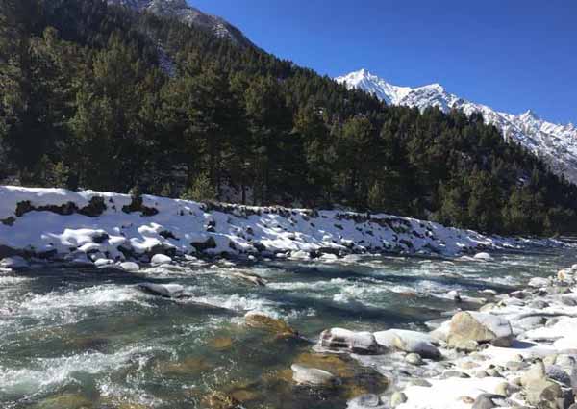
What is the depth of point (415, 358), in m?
8.664
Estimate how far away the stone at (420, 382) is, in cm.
750.4
